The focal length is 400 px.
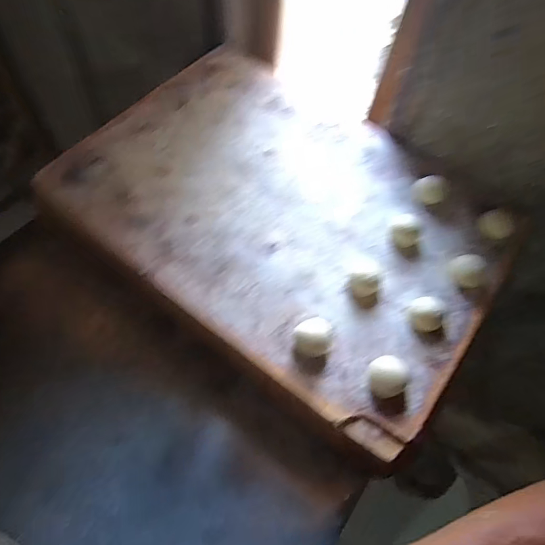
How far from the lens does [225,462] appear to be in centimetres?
50.9

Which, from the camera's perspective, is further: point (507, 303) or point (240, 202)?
point (507, 303)

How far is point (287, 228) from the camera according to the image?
572mm

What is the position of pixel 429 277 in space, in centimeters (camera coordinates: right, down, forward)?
(20.9, 0.7, 53.8)

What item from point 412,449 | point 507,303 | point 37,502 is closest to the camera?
point 37,502

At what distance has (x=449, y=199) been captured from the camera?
58.7 centimetres

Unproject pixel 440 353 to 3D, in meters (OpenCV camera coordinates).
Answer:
(0.206, 0.100, 0.495)

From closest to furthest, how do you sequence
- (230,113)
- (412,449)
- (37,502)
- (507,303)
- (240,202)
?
1. (37,502)
2. (240,202)
3. (230,113)
4. (507,303)
5. (412,449)

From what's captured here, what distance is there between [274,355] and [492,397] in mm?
853

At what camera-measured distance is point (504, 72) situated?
0.563m

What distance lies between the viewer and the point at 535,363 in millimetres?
924

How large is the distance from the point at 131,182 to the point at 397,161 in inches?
16.39

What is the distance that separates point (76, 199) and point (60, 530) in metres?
0.410

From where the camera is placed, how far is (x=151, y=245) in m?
0.547

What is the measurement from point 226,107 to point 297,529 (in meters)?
0.619

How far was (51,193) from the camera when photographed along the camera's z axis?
572 mm

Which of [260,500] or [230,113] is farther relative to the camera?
[230,113]

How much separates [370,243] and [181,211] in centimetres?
27.2

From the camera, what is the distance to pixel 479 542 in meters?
0.274

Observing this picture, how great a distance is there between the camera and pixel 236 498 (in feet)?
1.616

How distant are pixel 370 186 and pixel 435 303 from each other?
21.1 centimetres

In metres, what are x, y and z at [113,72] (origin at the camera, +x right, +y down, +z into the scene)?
(-0.419, -0.529, 1.065)

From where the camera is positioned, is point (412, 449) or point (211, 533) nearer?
point (211, 533)
